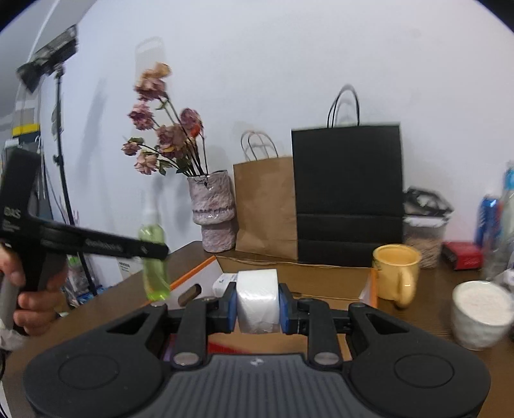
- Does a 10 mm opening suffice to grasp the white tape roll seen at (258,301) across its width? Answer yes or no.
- No
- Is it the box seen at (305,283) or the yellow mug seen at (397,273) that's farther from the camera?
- The box
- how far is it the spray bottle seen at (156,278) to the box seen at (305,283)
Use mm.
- Roughly 298 mm
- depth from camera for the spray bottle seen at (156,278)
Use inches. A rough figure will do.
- Roughly 9 in
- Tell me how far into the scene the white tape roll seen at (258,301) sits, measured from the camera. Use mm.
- Roughly 114 mm
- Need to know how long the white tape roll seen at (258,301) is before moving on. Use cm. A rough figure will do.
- Roughly 3 cm
